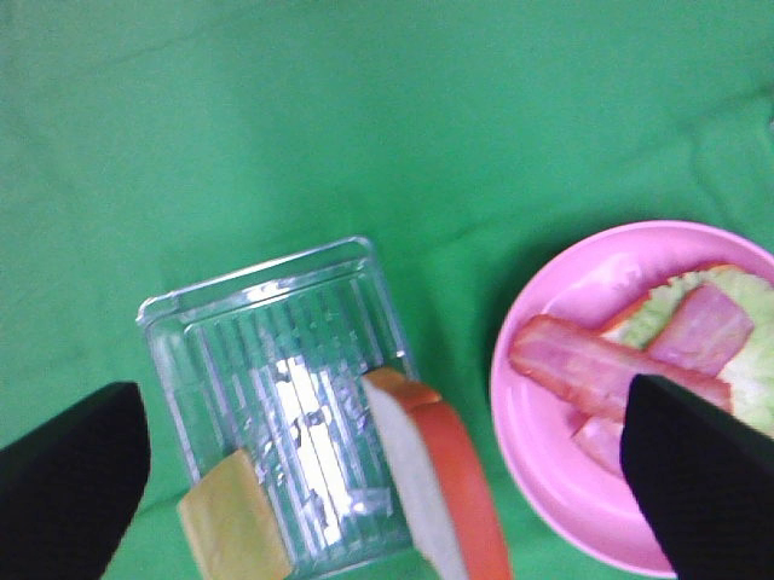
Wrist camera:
If the two vertical halves of the frame changed places, would the bacon at <589, 371> be found to the left of the centre line? Format: JSON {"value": "yes"}
Which side of the plate at <600, 274> do I nudge, left or right, so it ends up closer to the middle of the image? Format: JSON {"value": "right"}
If the robot shifts sideways to the camera's left, does it go toward or away from the bacon at <589, 371>? Format: JSON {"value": "away from"}
